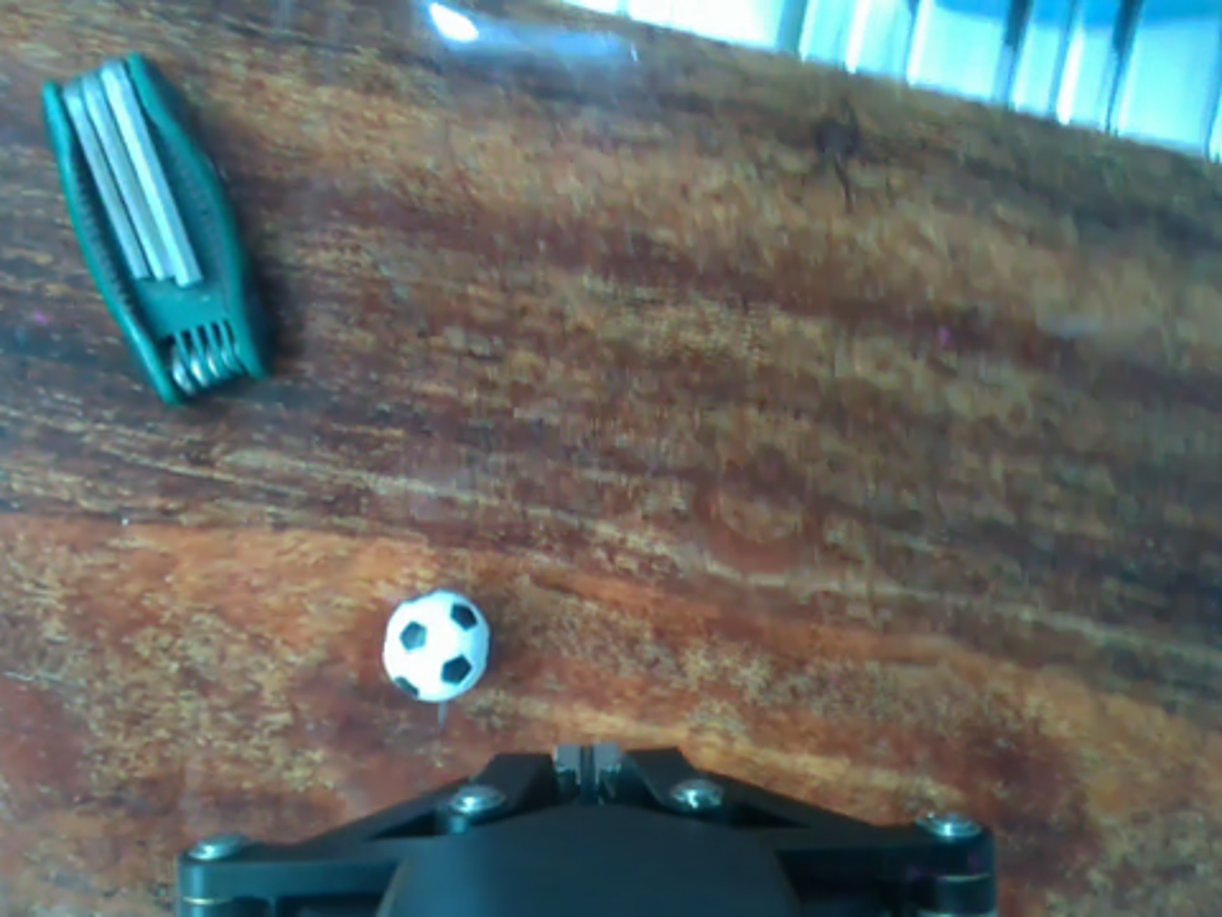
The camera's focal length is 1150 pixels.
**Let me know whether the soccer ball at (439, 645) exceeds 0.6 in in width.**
Yes

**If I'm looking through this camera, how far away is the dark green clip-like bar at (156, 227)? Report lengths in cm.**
37.4 cm

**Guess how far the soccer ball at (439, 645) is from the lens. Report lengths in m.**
0.367 m

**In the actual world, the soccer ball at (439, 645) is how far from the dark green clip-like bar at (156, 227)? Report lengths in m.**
0.163 m

